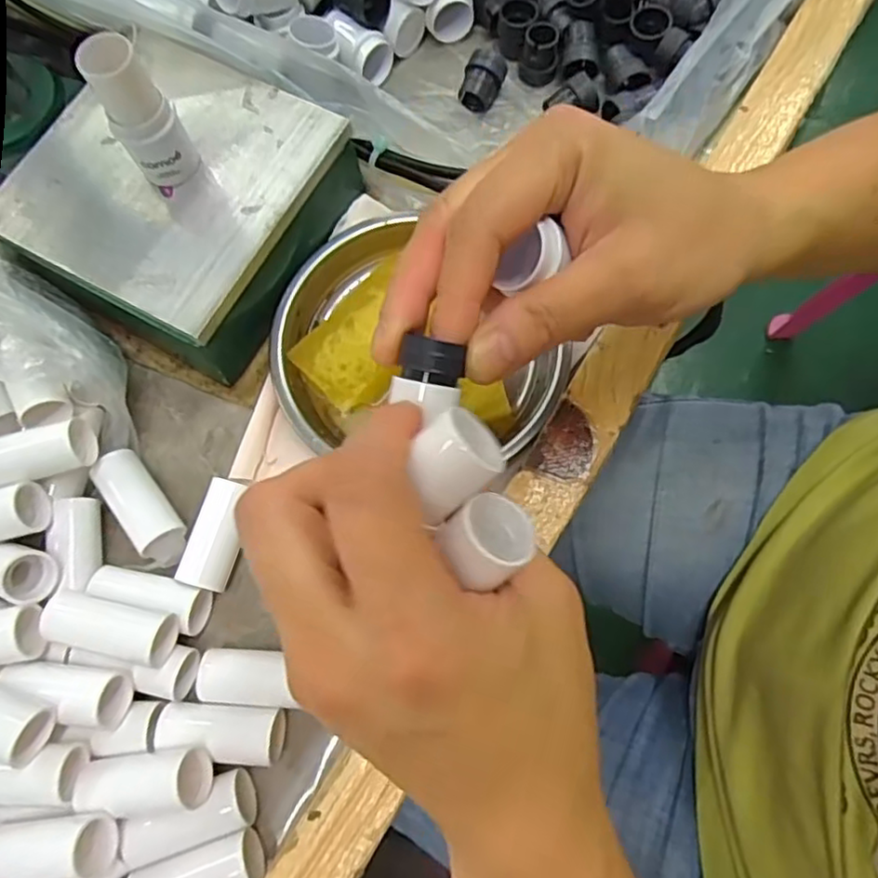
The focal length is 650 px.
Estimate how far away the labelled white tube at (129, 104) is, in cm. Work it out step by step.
Endpoints: (88, 37), (184, 183)
True span ≈ 7.0 cm
Apparent span = √((184 - 88)² + (183 - 37)²) = 175 px
Distance = focal length · true span / apparent span = 650 · 7.0 / 175 = 26.0 cm
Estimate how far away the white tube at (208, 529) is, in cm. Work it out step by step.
Endpoints: (237, 481), (198, 588)
True span ≈ 4.9 cm
Apparent span = √((237 - 198)² + (588 - 481)²) = 114 px
Distance = focal length · true span / apparent span = 650 · 4.9 / 114 = 27.9 cm
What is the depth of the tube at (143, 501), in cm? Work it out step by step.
Endpoints: (105, 454), (176, 562)
True span ≈ 5.6 cm
Apparent span = √((176 - 105)² + (562 - 454)²) = 129 px
Distance = focal length · true span / apparent span = 650 · 5.6 / 129 = 28.2 cm
